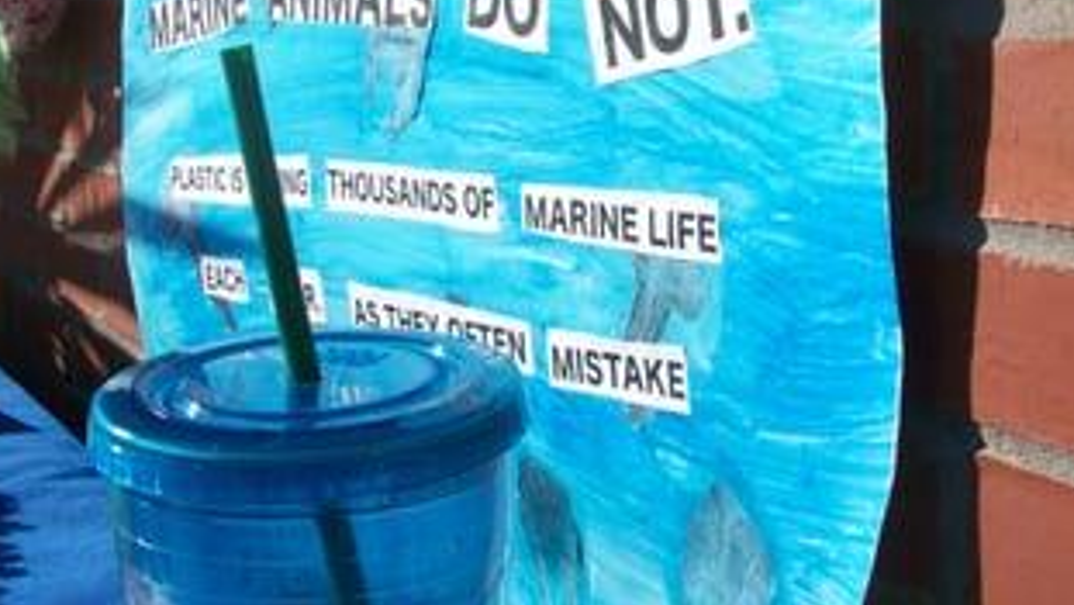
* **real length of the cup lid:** 10.3 cm
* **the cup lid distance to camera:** 61.1 cm
